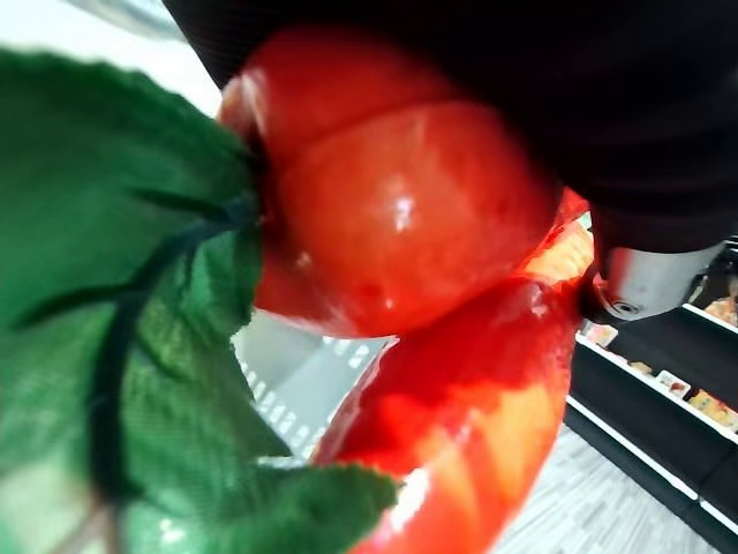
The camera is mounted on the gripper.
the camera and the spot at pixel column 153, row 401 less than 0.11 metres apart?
Yes.
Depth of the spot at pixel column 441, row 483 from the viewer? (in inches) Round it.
3
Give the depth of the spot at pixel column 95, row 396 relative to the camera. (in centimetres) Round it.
5
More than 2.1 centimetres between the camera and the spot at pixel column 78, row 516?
Yes.
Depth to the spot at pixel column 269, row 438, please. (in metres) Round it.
0.06
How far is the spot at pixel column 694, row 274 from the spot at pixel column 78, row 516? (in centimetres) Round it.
13
